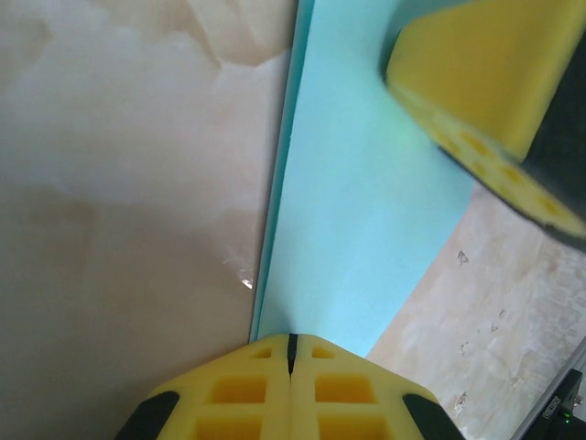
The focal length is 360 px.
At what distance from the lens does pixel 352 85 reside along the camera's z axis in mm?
87

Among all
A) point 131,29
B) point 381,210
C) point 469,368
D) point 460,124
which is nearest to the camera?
point 131,29

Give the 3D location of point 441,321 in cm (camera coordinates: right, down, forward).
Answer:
(6.7, 4.2, 15.5)

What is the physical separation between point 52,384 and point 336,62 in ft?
0.277

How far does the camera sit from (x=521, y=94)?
67mm

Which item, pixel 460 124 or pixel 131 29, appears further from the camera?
pixel 460 124

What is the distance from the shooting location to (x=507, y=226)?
18.1cm

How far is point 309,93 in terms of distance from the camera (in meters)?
0.080

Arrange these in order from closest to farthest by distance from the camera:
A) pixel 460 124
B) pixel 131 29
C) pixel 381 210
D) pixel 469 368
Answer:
pixel 131 29
pixel 460 124
pixel 381 210
pixel 469 368

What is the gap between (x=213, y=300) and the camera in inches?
3.04

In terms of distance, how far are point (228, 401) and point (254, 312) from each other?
0.020 meters

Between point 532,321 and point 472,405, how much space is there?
0.289ft

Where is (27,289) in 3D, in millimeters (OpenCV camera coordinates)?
(-40, 10, 55)

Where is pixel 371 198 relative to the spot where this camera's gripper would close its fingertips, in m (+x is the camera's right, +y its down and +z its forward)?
(0.023, -0.041, 0.008)

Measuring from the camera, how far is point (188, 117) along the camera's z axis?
0.065m

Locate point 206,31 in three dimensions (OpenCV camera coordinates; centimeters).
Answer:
(-1.4, -3.4, 6.3)

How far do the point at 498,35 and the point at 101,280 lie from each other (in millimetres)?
88

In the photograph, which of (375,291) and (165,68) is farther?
(375,291)

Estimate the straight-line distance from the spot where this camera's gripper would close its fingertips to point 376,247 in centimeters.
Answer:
4.0

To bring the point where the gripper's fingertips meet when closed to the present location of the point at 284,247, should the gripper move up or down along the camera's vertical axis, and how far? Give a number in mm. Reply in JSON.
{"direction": "up", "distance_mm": 28}

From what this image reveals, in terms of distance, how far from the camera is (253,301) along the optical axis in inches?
3.32

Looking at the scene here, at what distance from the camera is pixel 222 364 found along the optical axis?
0.074 meters

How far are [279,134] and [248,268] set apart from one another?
0.030 metres

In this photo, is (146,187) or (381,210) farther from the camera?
(381,210)

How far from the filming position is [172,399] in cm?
6.1

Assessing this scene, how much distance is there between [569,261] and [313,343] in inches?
11.84

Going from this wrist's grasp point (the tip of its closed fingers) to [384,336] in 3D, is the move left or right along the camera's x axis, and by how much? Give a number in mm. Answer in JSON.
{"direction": "right", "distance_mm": 33}
